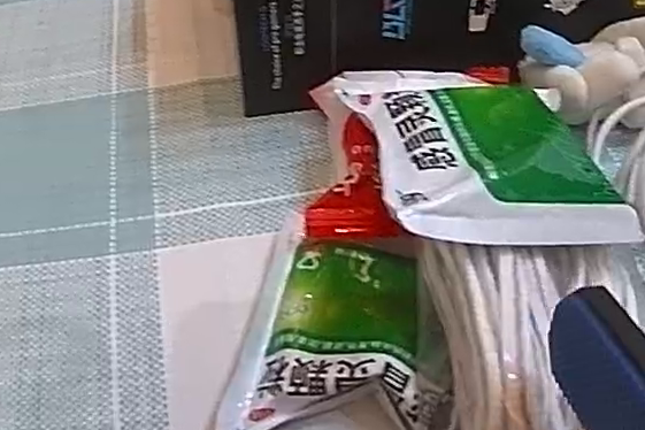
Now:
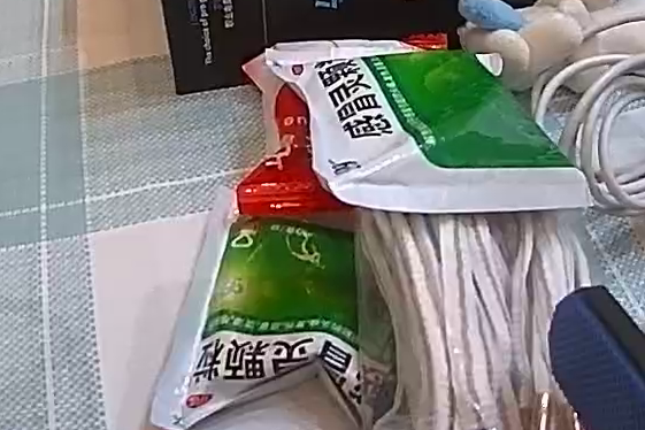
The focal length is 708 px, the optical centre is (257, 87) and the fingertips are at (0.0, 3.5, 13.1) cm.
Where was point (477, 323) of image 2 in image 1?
[531, 350]
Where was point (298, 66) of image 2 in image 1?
[365, 95]
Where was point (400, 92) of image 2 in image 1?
[465, 126]
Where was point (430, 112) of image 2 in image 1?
[493, 147]
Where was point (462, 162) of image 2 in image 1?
[523, 197]
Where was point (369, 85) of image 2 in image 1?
[435, 118]
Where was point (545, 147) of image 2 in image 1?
[601, 184]
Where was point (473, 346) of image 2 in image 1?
[527, 372]
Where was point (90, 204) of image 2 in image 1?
[159, 220]
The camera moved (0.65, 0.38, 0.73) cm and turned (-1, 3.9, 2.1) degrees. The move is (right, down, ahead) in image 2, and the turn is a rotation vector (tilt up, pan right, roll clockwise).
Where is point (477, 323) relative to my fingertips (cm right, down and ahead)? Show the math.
In image 1: (531, 350)
Lens distortion: too large to triangulate
Depth: about 12.3 cm
Right of the camera: about 4.1 cm
Down from the camera: about 4.4 cm
Offset = (right, down, depth) - fingertips = (4.1, 4.4, 12.3) - (0.0, 3.5, 13.1) = (4.1, 0.9, -0.8) cm
Would closing now pinch that exact spot? maybe
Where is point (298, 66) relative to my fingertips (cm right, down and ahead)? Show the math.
In image 1: (365, 95)
Lens distortion: too large to triangulate
Depth: about 20.1 cm
Right of the camera = (x - centre x) * depth / focal length = (298 - 257) * 20.1 / 708 = 1.2 cm
Down from the camera = (y - centre y) * depth / focal length = (66 - 87) * 20.1 / 708 = -0.6 cm
Offset = (right, down, depth) - fingertips = (1.2, -0.6, 20.1) - (0.0, 3.5, 13.1) = (1.2, -4.1, 7.0) cm
Would closing now pinch that exact spot? no
